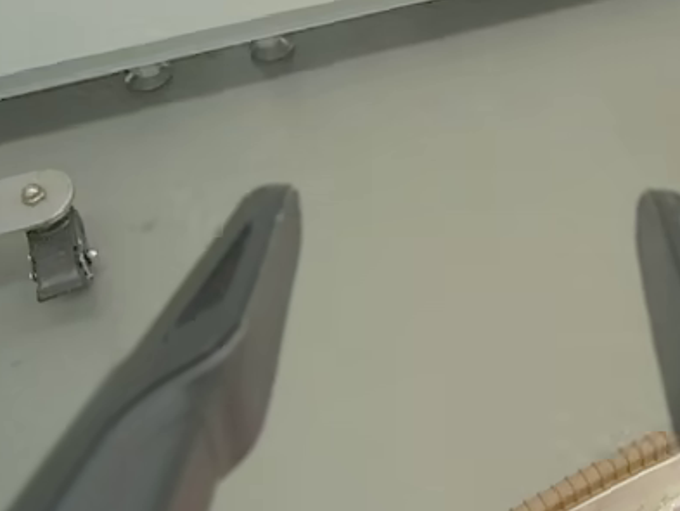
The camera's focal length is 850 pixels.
depth of point (116, 77)
(in centimeters)

69.2

Tell me the distance between point (116, 77) and point (416, 501). (in centimeters)

41.3

I'd like to know which is nearer the camera: point (63, 300) or point (30, 106).

point (63, 300)

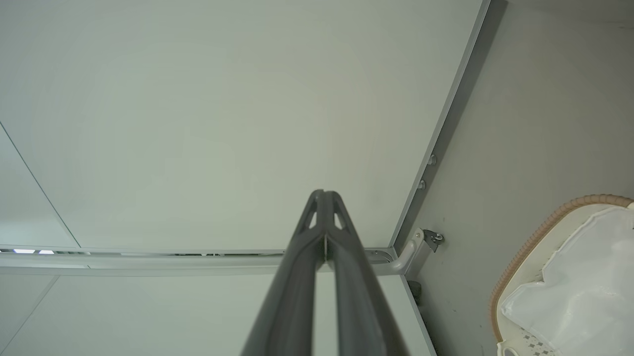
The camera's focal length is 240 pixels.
depth of the basket @ (558, 235)
(in centimeters)

29.2

Tell me the distance between the basket @ (558, 235) and point (542, 330). (in centimeters)

16.4

I'd like to know which is nearer the camera: point (542, 330) or point (307, 120).

point (542, 330)

